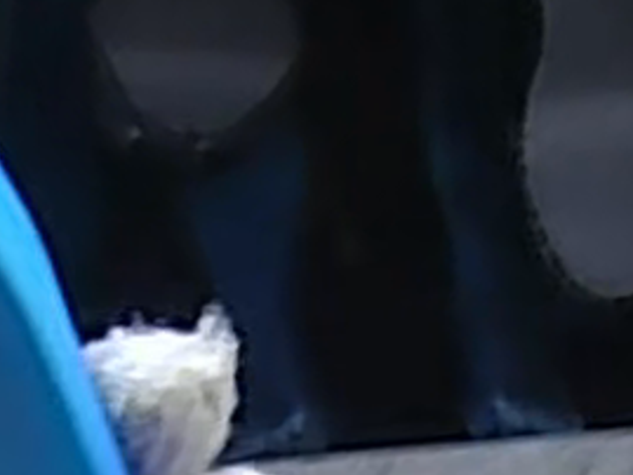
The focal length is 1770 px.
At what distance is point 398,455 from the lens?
624mm

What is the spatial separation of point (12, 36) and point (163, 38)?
0.147 metres

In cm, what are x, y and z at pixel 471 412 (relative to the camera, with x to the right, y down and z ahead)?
(6.1, 6.8, 68.9)

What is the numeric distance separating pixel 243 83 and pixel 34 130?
0.460 feet

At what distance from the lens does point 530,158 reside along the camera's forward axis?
0.733 m

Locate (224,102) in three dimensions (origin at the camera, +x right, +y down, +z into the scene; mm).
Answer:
(-33, -50, 659)

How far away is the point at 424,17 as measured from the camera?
82.0 centimetres

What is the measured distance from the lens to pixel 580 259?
727mm

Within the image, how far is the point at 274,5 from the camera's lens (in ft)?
2.321

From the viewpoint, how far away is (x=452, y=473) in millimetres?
614

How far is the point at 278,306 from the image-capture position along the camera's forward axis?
692mm

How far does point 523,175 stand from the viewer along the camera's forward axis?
2.403ft

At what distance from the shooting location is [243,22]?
693mm

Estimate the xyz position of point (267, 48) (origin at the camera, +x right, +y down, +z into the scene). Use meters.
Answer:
(-0.019, -0.073, 0.689)

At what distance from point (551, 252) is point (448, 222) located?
0.049 m
